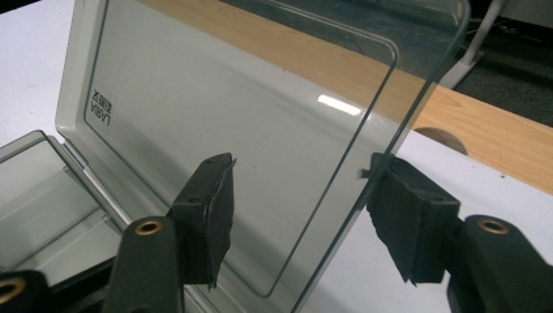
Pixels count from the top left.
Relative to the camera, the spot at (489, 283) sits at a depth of 5 centimeters.
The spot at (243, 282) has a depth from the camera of 16 centimeters.
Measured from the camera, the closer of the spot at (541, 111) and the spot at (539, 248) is the spot at (539, 248).
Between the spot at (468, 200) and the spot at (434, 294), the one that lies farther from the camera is the spot at (468, 200).
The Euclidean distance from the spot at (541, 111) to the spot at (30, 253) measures 157 centimeters.
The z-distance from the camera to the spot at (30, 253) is 17 centimeters.
